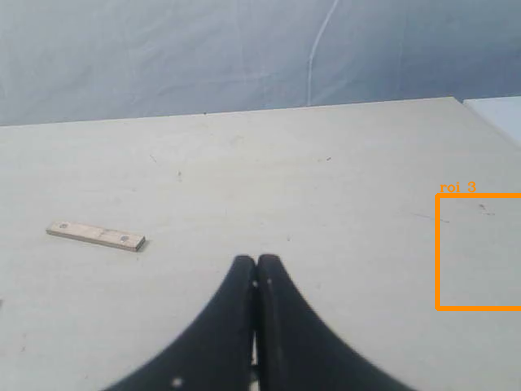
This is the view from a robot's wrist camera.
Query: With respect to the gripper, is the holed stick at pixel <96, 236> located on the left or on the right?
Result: left
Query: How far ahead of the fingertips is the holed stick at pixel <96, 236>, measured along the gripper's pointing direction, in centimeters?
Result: 27.7
